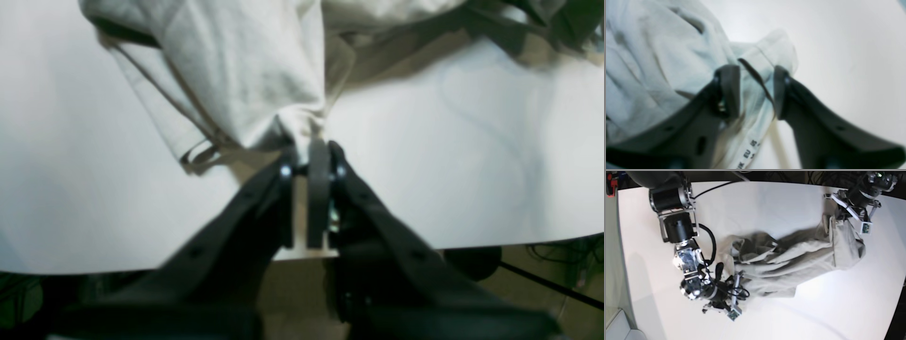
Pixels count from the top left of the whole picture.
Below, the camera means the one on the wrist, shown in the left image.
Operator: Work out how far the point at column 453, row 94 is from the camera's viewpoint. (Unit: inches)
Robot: about 7.8 inches
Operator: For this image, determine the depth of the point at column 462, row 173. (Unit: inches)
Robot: about 7.9 inches
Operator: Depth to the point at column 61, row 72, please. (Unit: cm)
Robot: about 17.0 centimeters
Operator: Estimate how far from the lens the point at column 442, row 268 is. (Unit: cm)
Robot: about 6.1 centimeters
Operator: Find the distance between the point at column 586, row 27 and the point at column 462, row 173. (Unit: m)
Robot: about 0.148 meters
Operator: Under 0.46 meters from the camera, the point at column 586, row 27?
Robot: yes
